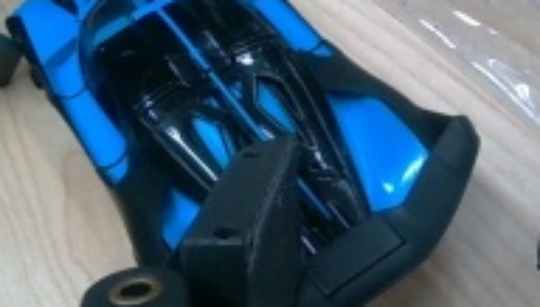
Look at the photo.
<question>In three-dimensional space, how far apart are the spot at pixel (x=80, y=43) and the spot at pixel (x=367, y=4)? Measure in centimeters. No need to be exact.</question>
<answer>About 8 cm</answer>
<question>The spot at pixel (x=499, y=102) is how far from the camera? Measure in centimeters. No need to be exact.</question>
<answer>About 16 cm</answer>
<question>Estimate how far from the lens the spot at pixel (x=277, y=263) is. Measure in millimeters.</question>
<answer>About 81 mm</answer>
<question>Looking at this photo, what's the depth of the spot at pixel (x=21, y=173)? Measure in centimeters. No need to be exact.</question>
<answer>About 18 cm</answer>
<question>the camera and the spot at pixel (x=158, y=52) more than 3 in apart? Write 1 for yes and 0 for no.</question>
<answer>1</answer>
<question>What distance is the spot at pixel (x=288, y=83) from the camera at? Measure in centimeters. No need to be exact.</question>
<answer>About 13 cm</answer>
